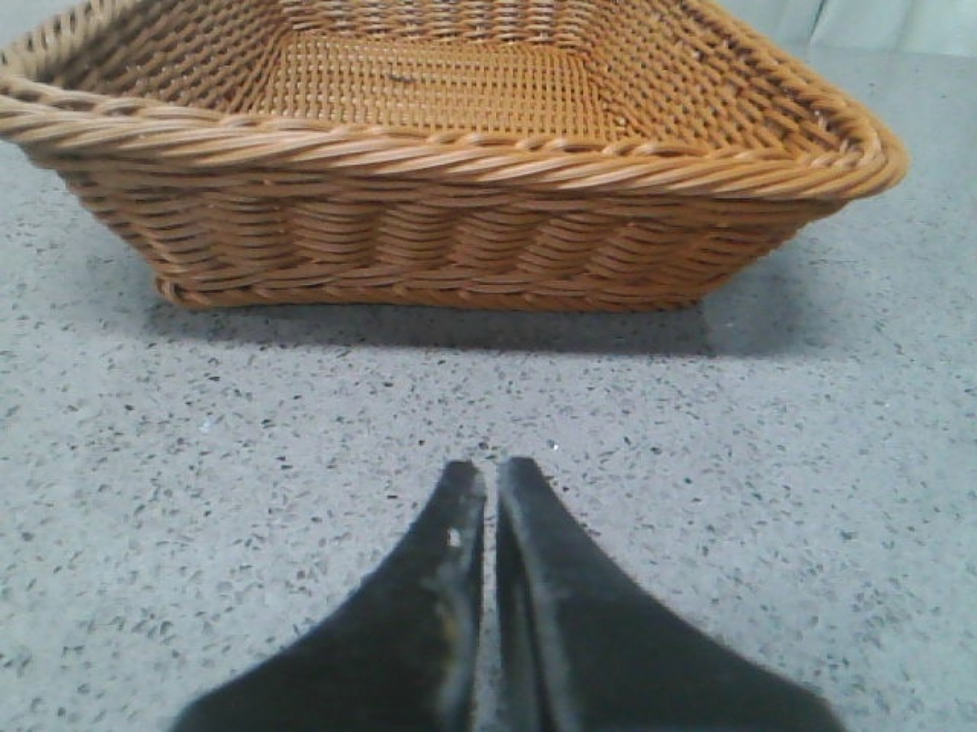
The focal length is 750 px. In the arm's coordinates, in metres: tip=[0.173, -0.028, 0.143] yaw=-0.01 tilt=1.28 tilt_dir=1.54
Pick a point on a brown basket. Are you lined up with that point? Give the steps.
Brown basket: pixel (466, 153)
Where the gripper would land if lowered straight down: (460, 679)
Gap right in the picture: about -0.008 m
Gap up in the picture: about 0.090 m
Picture right, in the arm's axes = (cos(yaw), sin(yaw)) = (cos(-0.01), sin(-0.01)) = (1.000, -0.010)
Picture up, in the arm's axes = (-sin(yaw), cos(yaw)) = (0.010, 1.000)
Move = gap right * picture right + gap up * picture up = -0.008 * (1.000, -0.010) + 0.090 * (0.010, 1.000) = (-0.007, 0.090) m
Goal = tip + move = (0.173, -0.028) + (-0.007, 0.090) = (0.166, 0.062) m
Distance to move = sqrt((-0.007)^2 + 0.090^2) = 0.090 m
Lined up (within 0.02 m)? 0.090 >= 0.02, so no
